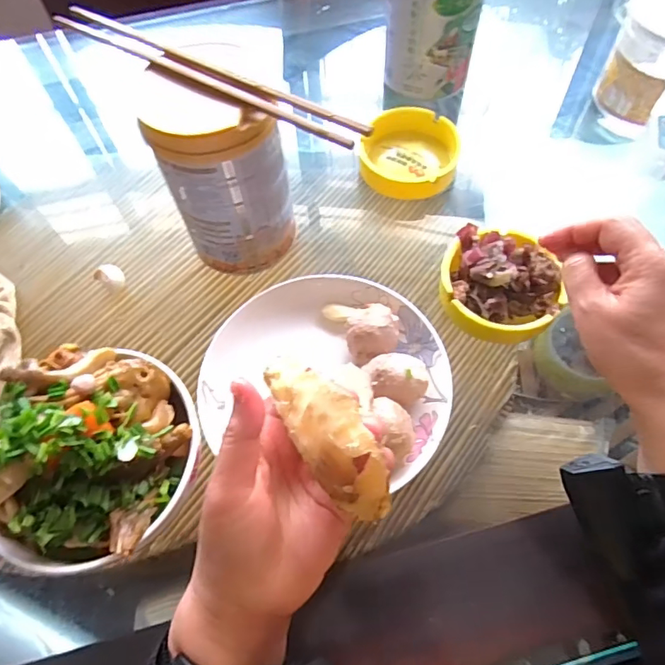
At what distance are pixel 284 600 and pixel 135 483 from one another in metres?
0.117

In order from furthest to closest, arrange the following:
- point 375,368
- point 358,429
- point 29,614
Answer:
point 29,614
point 375,368
point 358,429

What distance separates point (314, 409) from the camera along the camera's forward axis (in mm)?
250

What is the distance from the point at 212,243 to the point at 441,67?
1.022 feet

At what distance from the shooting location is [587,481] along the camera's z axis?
30.5 centimetres

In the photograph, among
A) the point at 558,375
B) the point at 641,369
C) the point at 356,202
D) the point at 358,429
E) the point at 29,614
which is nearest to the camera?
the point at 358,429

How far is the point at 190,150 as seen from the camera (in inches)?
13.44

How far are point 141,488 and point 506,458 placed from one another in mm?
328

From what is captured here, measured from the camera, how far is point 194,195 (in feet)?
1.275

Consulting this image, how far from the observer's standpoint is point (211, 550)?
246 mm

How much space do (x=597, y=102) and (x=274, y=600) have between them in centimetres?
56.9

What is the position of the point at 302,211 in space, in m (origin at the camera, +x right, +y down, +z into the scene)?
(-0.035, -0.142, 0.589)

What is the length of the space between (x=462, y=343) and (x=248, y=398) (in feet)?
1.053

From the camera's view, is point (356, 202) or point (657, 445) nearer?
point (657, 445)

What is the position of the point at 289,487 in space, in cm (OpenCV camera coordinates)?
(-2.4, 8.7, 28.3)

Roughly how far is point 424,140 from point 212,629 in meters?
0.457

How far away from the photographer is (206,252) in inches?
17.41

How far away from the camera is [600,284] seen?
311 mm

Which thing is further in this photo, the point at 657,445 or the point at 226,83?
the point at 226,83

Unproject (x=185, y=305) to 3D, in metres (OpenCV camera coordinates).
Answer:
(-0.158, -0.029, 0.543)

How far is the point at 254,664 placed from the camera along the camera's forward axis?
0.844ft

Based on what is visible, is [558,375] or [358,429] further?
[558,375]

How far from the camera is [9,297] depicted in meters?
0.452
